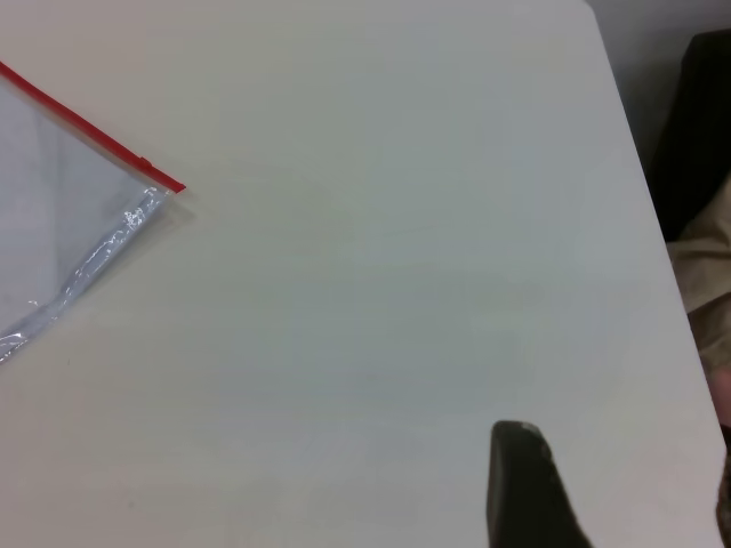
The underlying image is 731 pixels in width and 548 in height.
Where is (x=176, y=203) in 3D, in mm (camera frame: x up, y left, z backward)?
(63, 150, -572)

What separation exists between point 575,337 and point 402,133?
0.773 feet

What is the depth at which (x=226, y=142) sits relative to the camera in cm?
60.8

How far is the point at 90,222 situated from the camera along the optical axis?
1.829ft

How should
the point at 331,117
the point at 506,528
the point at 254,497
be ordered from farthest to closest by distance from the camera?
the point at 331,117 > the point at 254,497 > the point at 506,528

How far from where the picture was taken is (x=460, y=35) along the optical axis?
2.265ft

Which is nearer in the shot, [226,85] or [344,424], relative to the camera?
[344,424]

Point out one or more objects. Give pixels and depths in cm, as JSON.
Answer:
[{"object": "zipper", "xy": [81, 126], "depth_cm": 60.5}]

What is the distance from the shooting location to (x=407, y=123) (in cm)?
62.8

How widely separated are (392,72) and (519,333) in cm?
28.8

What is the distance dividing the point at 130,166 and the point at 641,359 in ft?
1.422

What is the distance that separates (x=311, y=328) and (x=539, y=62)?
1.179ft

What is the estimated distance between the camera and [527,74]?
665mm

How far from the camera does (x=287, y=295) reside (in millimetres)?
532

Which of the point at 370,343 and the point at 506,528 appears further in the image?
the point at 370,343

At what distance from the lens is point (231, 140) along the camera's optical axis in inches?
23.98

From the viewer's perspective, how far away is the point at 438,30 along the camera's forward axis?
693 mm

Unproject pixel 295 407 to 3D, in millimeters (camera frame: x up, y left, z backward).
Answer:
(-89, 45, -487)
